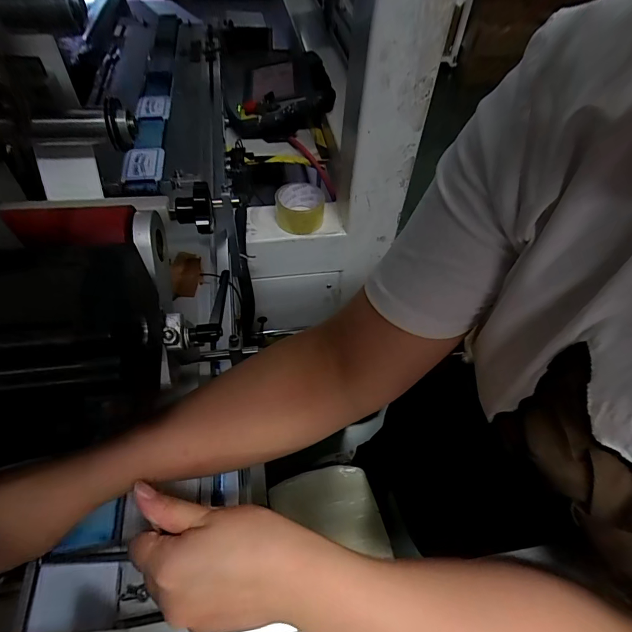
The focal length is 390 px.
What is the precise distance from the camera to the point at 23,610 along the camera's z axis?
28.3cm

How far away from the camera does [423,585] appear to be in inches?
8.85

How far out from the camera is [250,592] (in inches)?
8.82

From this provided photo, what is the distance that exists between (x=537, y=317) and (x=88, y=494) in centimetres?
30.7

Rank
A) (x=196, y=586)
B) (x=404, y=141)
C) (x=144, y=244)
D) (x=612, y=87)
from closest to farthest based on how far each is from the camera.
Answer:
(x=612, y=87), (x=196, y=586), (x=144, y=244), (x=404, y=141)

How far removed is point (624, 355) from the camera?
7.29 inches

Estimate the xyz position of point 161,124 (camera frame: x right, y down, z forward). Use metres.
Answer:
(-0.284, -0.352, 0.721)

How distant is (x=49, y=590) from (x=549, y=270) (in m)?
0.406

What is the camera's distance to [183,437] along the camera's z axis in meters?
0.287

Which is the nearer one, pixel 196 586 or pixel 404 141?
pixel 196 586

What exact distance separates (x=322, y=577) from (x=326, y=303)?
66.1 centimetres

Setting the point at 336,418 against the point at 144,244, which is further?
the point at 336,418

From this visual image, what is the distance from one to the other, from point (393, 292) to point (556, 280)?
0.310ft

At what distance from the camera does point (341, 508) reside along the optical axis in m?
0.951

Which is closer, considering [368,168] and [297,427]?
[297,427]

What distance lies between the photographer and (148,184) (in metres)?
0.604

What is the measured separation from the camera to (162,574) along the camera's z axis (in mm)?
223

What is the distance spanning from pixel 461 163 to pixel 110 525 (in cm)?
37.9

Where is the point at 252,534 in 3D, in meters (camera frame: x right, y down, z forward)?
(-0.038, 0.131, 0.236)

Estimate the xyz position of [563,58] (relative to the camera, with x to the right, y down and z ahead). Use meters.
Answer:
(0.112, -0.116, 0.177)

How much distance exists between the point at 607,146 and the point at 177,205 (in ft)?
1.053

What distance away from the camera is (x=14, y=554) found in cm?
26.2

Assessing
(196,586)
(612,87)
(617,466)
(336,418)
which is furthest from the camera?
(336,418)
